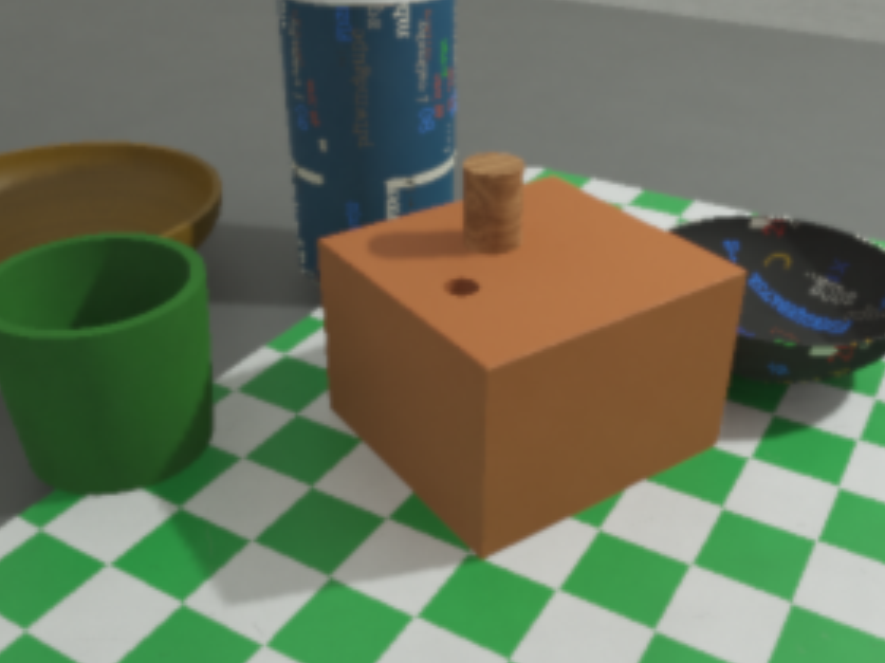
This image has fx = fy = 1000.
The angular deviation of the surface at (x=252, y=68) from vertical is 90 degrees.
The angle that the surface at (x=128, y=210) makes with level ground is 30 degrees.
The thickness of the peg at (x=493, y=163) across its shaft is 0.018m.
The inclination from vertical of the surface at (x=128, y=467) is 5 degrees.
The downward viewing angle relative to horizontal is 31 degrees.
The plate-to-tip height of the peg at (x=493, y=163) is 0.025m.
